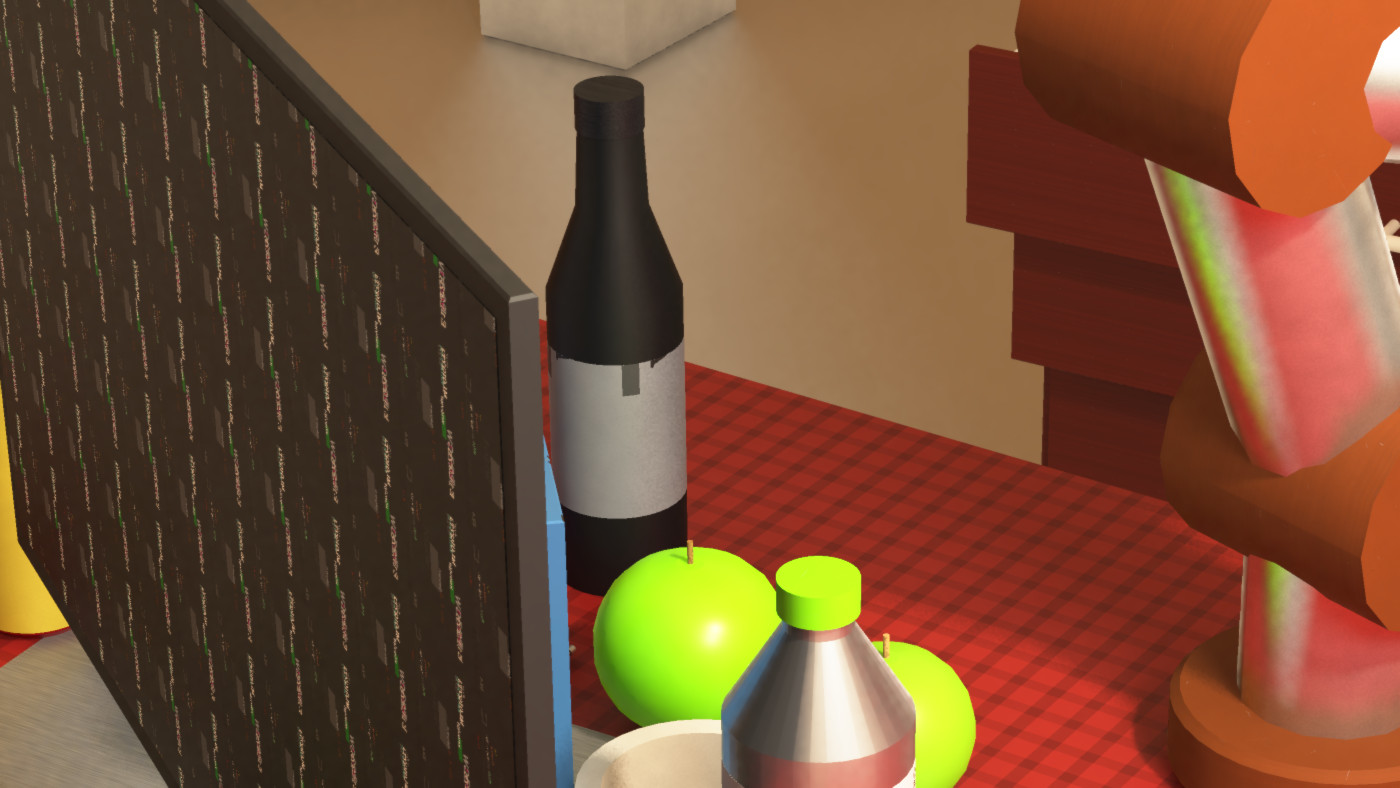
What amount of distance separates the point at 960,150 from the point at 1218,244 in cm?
311.9

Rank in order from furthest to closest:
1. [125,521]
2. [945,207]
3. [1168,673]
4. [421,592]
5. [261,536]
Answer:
[945,207] > [1168,673] > [125,521] > [261,536] > [421,592]

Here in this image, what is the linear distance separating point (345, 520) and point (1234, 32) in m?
0.371

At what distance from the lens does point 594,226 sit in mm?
1635

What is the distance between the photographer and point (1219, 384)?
1471mm

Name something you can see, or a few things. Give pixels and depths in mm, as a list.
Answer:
- bottle (818, 695): 1343 mm

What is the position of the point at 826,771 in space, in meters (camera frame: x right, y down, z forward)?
(0.044, 0.132, 1.343)

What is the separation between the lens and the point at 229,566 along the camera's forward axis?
4.178 feet

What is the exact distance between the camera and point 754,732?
1351 mm

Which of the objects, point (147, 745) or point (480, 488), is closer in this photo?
point (480, 488)

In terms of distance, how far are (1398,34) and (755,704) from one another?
0.327 m

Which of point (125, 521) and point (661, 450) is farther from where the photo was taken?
point (661, 450)

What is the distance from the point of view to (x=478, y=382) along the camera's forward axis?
3.254 feet

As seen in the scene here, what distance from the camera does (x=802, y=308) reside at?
4.124m

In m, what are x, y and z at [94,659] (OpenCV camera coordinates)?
(-0.238, 0.104, 1.505)

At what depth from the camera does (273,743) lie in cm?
126.7

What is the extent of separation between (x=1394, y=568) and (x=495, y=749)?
527 millimetres

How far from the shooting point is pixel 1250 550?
1.510 metres
